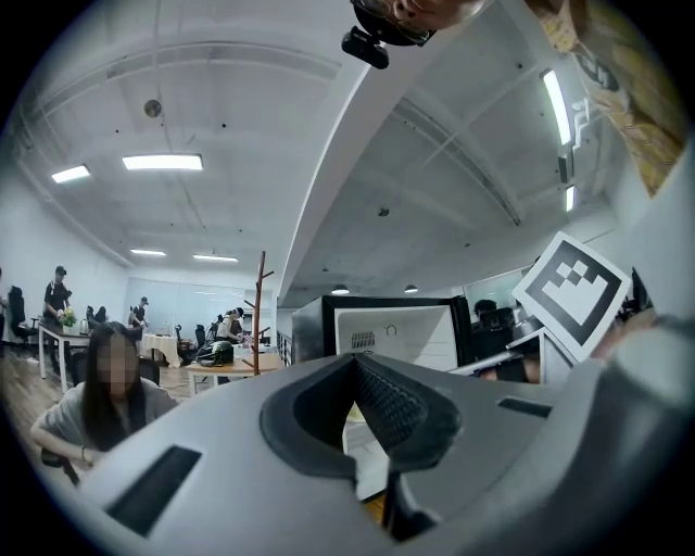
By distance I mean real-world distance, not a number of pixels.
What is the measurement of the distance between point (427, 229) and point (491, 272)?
3.37 m

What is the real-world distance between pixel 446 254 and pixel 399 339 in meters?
4.88

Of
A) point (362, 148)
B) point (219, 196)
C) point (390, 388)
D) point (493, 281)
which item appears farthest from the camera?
point (493, 281)

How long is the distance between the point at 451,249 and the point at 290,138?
4611mm

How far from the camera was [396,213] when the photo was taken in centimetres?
308.9

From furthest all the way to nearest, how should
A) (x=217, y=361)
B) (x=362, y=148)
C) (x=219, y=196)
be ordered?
(x=219, y=196) → (x=217, y=361) → (x=362, y=148)

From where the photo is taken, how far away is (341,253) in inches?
169.61

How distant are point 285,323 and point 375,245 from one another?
393.3 cm

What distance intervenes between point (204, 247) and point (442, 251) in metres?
7.07

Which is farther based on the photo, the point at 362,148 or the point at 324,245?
the point at 324,245

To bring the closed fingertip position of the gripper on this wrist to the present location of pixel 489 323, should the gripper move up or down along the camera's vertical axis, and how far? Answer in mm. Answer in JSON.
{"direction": "down", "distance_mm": 331}

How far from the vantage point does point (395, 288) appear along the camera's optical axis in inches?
237.50

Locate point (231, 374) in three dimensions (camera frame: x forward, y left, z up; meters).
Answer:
(1.183, 1.083, -0.906)

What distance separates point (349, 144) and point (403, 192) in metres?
2.18

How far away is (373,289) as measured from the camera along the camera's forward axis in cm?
610.5

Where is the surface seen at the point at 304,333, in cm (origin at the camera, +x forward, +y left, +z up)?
(31.8, 9.1, -11.9)

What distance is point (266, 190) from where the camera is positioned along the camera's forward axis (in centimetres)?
259.0

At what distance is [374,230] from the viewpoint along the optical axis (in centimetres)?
353.7

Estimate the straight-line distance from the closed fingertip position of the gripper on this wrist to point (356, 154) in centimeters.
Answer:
109.7

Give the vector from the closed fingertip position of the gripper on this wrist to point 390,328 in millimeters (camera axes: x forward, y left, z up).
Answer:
(452, -139, -135)

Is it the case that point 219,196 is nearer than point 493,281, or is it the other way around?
point 219,196

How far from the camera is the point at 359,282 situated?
574.9cm

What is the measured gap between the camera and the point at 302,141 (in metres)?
1.83

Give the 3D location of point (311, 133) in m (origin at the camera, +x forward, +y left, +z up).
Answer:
(1.722, 0.504, 1.893)

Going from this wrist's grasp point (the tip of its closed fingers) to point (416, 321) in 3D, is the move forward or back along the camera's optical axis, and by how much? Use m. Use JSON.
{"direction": "forward", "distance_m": 0.415}

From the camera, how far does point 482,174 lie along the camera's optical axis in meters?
2.05

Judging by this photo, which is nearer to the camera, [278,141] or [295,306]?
[278,141]
